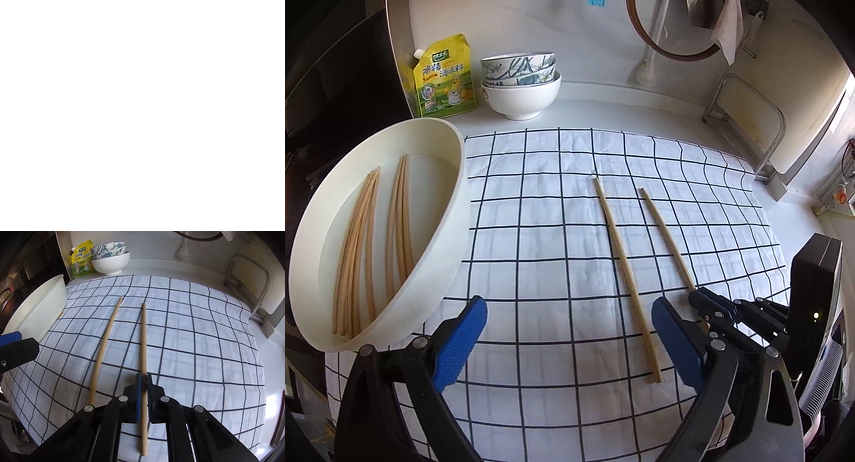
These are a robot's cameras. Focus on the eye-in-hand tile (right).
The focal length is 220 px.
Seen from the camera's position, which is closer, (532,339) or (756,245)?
(532,339)

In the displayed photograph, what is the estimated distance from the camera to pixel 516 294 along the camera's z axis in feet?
0.61

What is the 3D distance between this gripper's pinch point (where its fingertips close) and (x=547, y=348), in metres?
0.07

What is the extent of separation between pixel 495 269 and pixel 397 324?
0.352 ft

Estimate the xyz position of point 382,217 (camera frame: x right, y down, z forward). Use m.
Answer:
(-0.220, -0.024, 0.186)

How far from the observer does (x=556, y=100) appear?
381mm

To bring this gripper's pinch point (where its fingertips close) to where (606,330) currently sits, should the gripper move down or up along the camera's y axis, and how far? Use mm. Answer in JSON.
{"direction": "down", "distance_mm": 46}

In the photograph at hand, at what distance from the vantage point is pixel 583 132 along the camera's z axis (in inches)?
11.19

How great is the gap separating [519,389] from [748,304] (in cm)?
21.9

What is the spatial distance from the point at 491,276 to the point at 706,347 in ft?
0.59

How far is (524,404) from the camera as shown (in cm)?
13.7

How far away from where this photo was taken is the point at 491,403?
0.437ft

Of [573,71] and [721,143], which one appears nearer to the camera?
[573,71]

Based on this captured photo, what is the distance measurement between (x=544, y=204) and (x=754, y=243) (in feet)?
0.99

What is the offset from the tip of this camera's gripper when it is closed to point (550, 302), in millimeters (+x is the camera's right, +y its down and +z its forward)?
(-17, 22, 54)

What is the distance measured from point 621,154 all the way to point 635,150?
0.97 inches

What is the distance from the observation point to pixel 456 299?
0.581 ft

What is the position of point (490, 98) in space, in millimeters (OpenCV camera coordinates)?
(-123, -217, 272)

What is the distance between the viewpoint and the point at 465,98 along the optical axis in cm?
32.7

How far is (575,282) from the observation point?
196mm

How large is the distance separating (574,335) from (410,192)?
0.24m

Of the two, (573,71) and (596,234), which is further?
(573,71)

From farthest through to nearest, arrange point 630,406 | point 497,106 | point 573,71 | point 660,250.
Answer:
point 573,71, point 497,106, point 660,250, point 630,406

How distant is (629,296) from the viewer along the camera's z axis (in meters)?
0.19

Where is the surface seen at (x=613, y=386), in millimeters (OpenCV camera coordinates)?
(37, 125, 150)

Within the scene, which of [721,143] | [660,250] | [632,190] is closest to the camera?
[660,250]

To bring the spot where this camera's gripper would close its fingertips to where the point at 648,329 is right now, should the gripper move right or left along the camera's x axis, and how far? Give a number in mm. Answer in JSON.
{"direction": "right", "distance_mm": 72}
